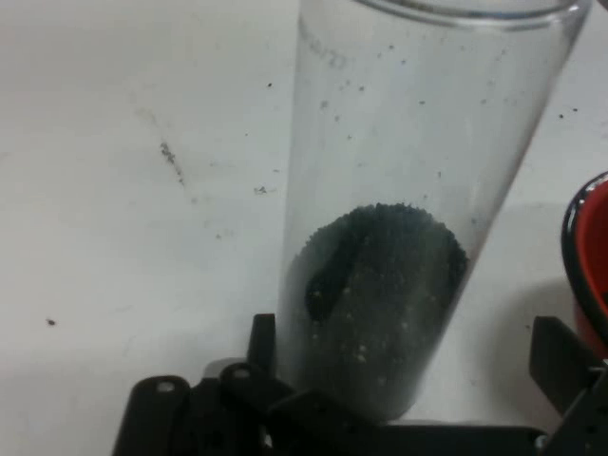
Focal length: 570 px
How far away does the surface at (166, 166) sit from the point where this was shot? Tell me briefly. Looking through the camera, the surface at (166, 166) is about 32.1 centimetres away.
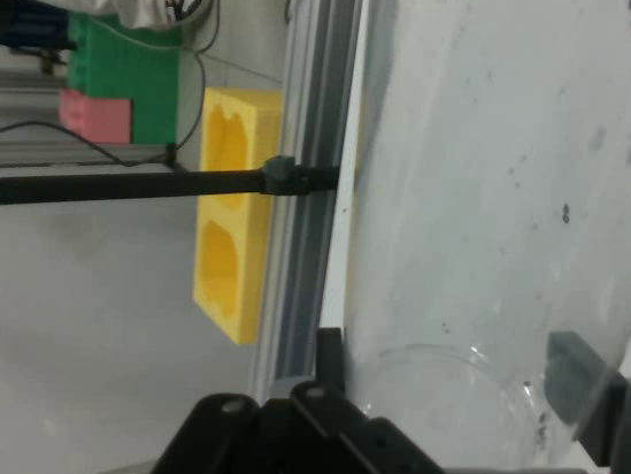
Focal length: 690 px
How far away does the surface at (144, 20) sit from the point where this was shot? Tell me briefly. Looking through the camera, the surface at (144, 20) is about 202.1 centimetres away.
